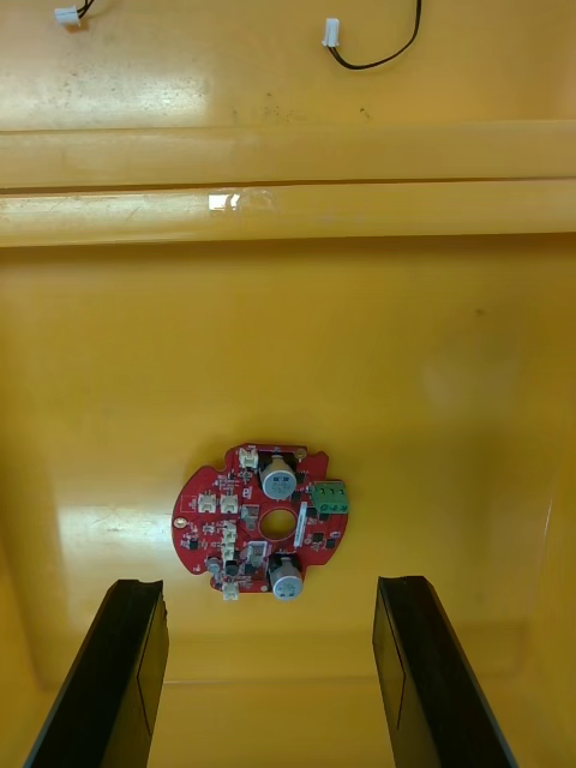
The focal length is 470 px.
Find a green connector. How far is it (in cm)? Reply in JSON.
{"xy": [333, 497], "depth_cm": 23.6}
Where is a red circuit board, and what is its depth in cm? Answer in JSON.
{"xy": [204, 516], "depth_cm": 23.1}
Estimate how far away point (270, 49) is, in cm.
18.1
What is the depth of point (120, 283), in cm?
21.0
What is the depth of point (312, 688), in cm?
29.0
